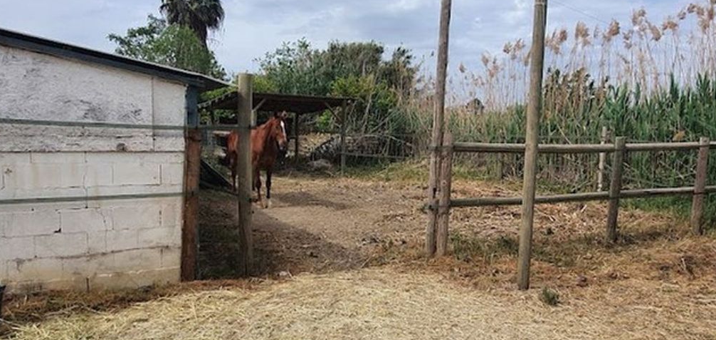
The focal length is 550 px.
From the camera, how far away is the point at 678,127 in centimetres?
781

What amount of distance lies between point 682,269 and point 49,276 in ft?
16.5

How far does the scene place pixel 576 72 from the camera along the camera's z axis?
9808mm

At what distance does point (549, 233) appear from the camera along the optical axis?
6.25 meters

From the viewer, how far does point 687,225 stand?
6.36 m

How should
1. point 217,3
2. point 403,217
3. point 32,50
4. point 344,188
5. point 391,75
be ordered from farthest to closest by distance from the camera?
1. point 217,3
2. point 391,75
3. point 344,188
4. point 403,217
5. point 32,50

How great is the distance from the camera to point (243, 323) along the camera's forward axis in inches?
130

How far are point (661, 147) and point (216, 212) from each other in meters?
5.79

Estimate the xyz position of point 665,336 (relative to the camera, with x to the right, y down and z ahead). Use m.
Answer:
(1.85, 1.00, 3.23)

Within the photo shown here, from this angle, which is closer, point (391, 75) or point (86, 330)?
point (86, 330)

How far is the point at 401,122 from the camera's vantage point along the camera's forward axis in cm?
1495

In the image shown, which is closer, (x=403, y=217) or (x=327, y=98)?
(x=403, y=217)

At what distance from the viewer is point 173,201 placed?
4.27 metres

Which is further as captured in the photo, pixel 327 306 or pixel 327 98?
pixel 327 98

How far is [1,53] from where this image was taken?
3.69 m

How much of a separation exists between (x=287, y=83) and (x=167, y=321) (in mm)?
18224

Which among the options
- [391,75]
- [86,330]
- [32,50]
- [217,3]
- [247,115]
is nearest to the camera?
[86,330]

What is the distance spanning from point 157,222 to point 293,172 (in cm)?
971

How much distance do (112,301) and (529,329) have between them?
109 inches

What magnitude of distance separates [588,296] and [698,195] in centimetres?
299

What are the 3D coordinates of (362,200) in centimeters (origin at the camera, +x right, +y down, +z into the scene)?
(10, 52, 935)

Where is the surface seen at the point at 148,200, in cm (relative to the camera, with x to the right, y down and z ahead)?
(-154, 23, 417)

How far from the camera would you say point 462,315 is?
141 inches
